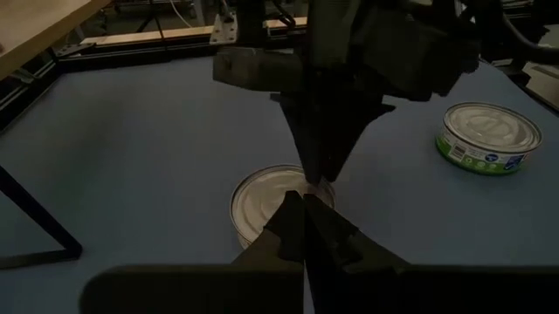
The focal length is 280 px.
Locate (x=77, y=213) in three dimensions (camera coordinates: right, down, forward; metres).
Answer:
(-0.201, 0.053, 0.275)

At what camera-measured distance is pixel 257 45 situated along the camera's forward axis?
54.6 centimetres

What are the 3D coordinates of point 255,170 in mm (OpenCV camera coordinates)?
(-28, 12, 304)

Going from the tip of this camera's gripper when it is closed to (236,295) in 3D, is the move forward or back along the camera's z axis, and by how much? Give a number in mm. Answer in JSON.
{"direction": "back", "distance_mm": 73}

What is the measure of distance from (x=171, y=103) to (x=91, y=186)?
0.167m

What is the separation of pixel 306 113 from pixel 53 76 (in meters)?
0.535

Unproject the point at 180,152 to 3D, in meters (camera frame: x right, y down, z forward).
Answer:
(-0.120, -0.009, 0.334)

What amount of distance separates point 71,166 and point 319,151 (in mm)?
301

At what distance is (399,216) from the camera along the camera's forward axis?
0.820 feet

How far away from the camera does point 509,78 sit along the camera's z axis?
0.408 meters

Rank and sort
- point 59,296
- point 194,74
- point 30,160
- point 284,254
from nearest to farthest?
point 284,254 → point 59,296 → point 30,160 → point 194,74

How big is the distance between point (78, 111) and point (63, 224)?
0.226 metres

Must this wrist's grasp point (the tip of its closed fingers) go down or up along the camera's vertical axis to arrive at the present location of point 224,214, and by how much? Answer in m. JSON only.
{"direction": "down", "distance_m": 0.032}

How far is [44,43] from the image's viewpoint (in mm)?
228

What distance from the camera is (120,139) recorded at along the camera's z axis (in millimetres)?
359

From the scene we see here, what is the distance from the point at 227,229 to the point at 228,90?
0.254m

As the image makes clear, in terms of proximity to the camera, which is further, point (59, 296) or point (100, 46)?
point (100, 46)

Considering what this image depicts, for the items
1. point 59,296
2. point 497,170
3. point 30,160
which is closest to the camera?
point 59,296

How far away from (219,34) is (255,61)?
1.531 feet

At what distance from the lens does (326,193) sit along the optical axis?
0.781ft

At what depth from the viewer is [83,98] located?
0.446m

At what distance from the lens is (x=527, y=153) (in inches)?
10.11

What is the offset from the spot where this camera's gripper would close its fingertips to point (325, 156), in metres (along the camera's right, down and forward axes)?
(0.022, -0.021, 0.096)

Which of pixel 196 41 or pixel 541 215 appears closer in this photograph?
pixel 541 215

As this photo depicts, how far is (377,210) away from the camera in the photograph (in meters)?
0.256

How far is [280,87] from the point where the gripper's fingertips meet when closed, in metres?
0.083
